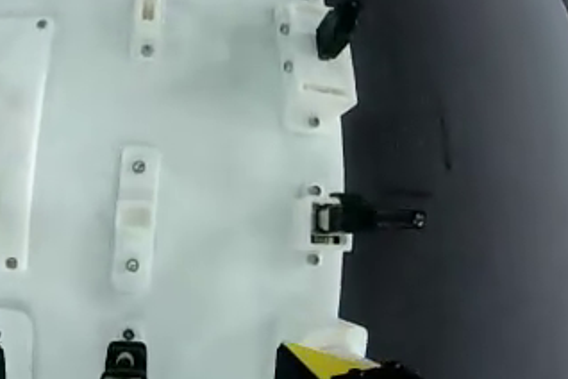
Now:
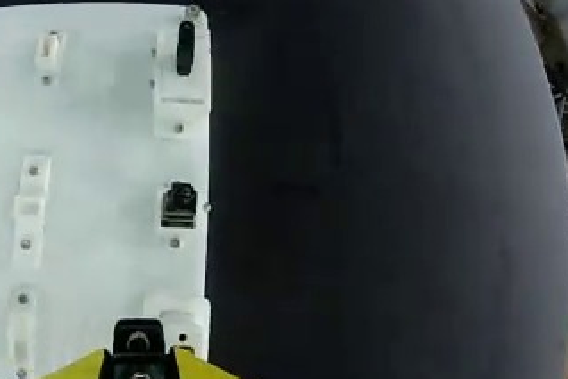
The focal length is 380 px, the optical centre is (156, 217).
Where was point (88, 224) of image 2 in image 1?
[211, 237]
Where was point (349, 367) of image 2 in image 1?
out of view
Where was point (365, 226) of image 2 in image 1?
[471, 235]
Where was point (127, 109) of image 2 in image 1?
[248, 95]
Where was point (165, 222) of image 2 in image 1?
[318, 238]
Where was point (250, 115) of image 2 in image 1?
[374, 110]
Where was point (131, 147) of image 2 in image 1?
[259, 142]
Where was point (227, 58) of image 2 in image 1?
hidden
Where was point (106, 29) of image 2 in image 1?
out of view
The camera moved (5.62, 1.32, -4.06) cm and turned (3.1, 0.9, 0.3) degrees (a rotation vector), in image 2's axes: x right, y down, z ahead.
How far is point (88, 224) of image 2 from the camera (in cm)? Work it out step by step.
Match in image 1: (211, 237)
Lens distortion: small
Without the rotation = (211, 237) rotated by (-3.1, -0.9, -0.3) degrees = (205, 257)
Shift in x = 205 - 88 = 117 px
Pixels from centre = 205 - 156 = 49 px
Depth = (focal length × move right - pixels from centre × move ahead) / shift = (380 × 5.62 - 49 × (-4.06)) / 117 = (2135.6 - (-198.94)) / 117 = 2334.54 / 117 = 20.0 cm
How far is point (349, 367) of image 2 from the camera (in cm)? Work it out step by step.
Match in image 1: out of view, so can't triangulate
Estimated depth ≈ 20.2 cm
